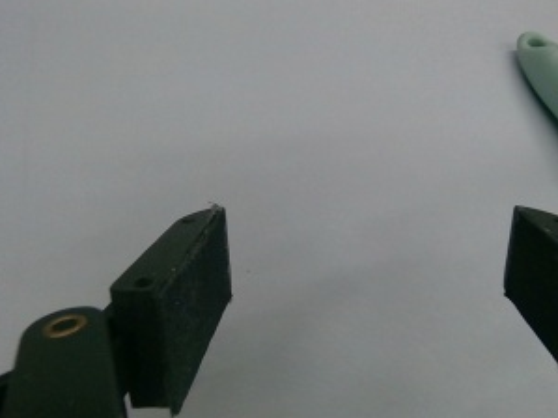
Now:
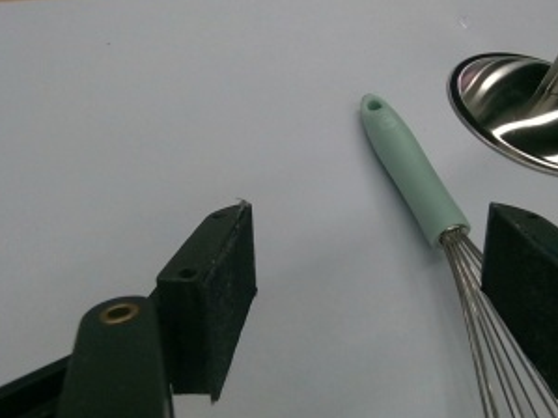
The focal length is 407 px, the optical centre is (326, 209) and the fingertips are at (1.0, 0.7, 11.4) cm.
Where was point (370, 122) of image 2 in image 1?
[532, 59]
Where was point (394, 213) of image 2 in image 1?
out of view
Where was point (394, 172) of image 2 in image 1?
out of view
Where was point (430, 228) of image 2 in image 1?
out of view
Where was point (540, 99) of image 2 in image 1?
out of view
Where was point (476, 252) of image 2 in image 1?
out of view
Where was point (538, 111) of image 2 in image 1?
out of view
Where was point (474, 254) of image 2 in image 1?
out of view
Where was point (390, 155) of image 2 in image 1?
out of view
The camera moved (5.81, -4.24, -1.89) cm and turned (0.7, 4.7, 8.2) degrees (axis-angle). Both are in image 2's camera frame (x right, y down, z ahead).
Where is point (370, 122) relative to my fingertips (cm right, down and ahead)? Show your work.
Match in image 1: (532, 59)
Lens distortion: small
Corrected for the turn = (532, 59) rotated by (-0.7, -4.7, -8.2) degrees = (469, 45)
Disparity in x = 469 - 370 = 99 px
Pixels from centre = 469 - 326 = 143 px
Depth = (focal length * move right - pixels from centre * move ahead) / disparity = (407 * 5.81 - 143 * (-1.89)) / 99 = (2364.67 - (-270.27)) / 99 = 2634.94 / 99 = 26.6 cm
Right of the camera = (x - centre x) * depth / focal length = (370 - 326) * 26.6 / 407 = 2.9 cm
Down from the camera = (y - centre y) * depth / focal length = (122 - 209) * 26.6 / 407 = -5.7 cm
From the fingertips = (right, down, depth) - fingertips = (2.9, -5.7, 26.6) - (1.0, 0.7, 11.4) = (1.9, -6.4, 15.2) cm
Between the fingers? no
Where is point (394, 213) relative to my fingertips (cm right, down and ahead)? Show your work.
Match in image 1: out of view, so can't triangulate
Depth ~ 23.5 cm
Right of the camera = (x - centre x) * depth / focal length = (394 - 326) * 23.5 / 407 = 3.9 cm
Down from the camera = (y - centre y) * depth / focal length = (213 - 209) * 23.5 / 407 = 0.2 cm
From the fingertips = (right, down, depth) - fingertips = (3.9, 0.2, 23.5) - (1.0, 0.7, 11.4) = (2.9, -0.5, 12.1) cm
Between the fingers? no
